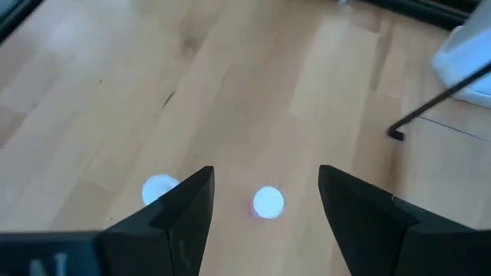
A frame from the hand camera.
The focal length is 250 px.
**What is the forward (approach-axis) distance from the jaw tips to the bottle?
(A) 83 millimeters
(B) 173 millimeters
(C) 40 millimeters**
(A) 83 millimeters

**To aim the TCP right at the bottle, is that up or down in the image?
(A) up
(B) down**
(B) down

